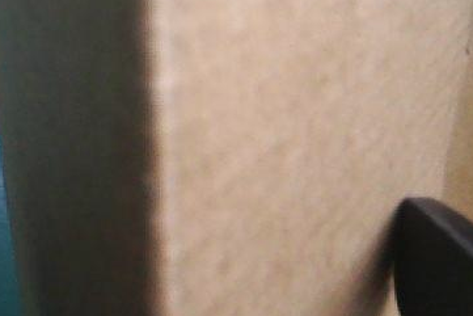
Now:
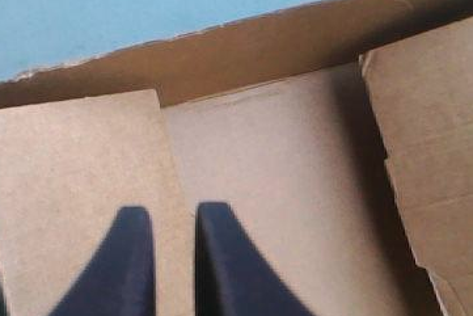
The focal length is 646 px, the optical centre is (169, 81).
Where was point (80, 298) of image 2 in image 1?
on the gripper
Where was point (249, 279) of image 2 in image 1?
on the gripper
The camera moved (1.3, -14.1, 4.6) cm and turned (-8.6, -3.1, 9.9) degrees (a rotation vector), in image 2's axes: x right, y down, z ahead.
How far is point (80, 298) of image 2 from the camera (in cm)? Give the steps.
Same point in image 1: it moves with the camera, so can't triangulate
Depth by eye ≈ 8.5 cm
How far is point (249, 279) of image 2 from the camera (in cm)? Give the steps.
Same point in image 1: it moves with the camera, so can't triangulate
Depth by eye ≈ 8.8 cm
